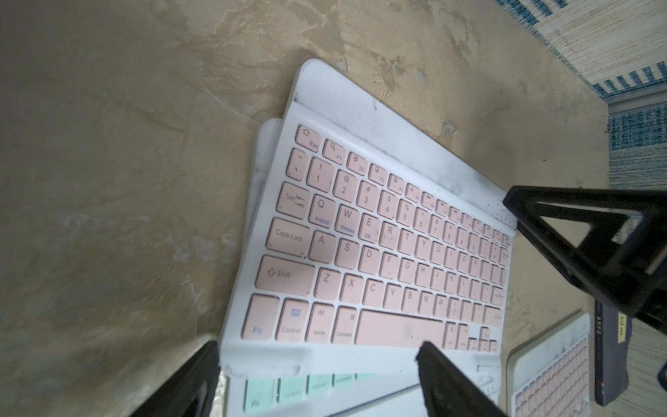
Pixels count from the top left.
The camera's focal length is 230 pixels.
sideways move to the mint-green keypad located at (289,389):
Left 0.017 m.
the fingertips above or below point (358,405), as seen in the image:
Above.
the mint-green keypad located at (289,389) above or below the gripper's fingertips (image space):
Below.
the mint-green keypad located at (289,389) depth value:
0.117 m.
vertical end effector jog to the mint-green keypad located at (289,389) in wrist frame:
Down 0.043 m.
